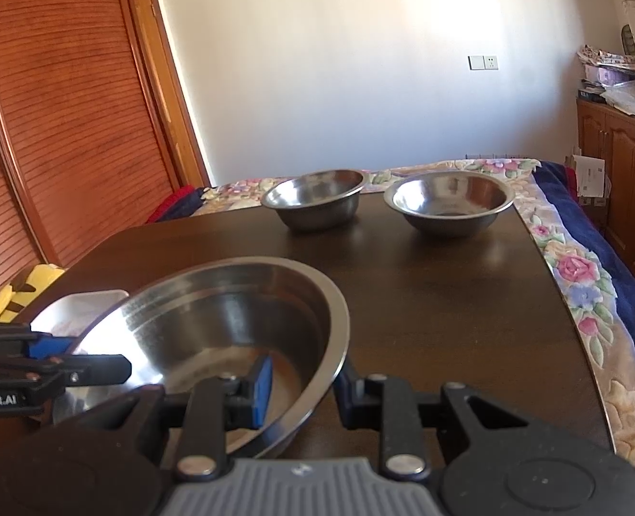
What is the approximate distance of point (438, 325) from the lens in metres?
0.229

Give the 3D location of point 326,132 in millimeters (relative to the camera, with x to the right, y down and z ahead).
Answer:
(58, -783, 2118)

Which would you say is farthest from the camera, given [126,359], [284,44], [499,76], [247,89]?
[247,89]

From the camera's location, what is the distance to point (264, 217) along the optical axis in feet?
1.563

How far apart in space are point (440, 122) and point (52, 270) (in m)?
1.997

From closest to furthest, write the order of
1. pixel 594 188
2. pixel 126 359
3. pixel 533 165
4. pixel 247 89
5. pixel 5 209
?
1. pixel 126 359
2. pixel 5 209
3. pixel 533 165
4. pixel 594 188
5. pixel 247 89

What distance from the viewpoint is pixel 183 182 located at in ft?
4.730

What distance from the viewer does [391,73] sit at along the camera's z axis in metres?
1.824

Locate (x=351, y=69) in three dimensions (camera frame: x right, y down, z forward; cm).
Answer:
(20.7, -111.0, 187.4)

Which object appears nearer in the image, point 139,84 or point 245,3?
point 139,84

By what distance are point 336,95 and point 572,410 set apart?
2.121 metres

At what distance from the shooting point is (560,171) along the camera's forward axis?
1055 millimetres

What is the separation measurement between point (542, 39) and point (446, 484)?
2.268 m

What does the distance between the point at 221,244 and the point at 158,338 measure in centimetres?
26.0

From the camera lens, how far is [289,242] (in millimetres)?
390

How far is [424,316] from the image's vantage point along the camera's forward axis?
0.786ft

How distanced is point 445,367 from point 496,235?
17.5 centimetres

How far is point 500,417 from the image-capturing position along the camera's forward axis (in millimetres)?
73

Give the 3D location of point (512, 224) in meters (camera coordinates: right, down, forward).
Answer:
(0.200, -0.036, 0.325)

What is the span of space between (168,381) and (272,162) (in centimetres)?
227.3

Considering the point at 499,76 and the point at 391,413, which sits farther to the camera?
the point at 499,76

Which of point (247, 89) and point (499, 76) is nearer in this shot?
point (499, 76)

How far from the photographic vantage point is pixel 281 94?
6.756ft
